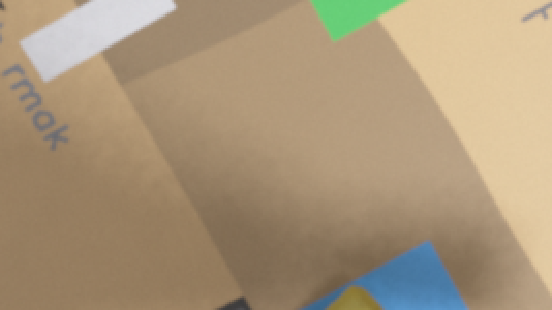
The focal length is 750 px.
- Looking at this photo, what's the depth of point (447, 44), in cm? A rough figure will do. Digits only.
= 16
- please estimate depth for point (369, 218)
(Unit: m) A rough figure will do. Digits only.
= 0.17
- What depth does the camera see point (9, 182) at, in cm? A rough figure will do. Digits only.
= 18
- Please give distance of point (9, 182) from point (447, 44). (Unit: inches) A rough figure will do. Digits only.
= 4
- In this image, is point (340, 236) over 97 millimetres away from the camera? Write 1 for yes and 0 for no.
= 1
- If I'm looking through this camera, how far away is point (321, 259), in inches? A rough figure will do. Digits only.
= 7
